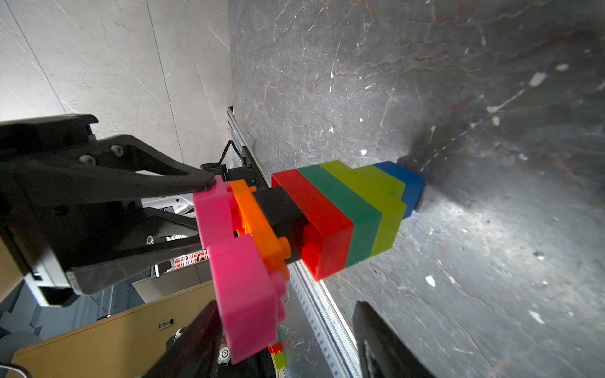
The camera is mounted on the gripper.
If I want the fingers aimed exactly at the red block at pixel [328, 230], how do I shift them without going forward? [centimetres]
2.0 cm to the right, then 1.7 cm up
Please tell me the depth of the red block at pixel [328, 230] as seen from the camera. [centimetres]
about 11.7 cm
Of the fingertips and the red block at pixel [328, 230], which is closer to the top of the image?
the red block at pixel [328, 230]
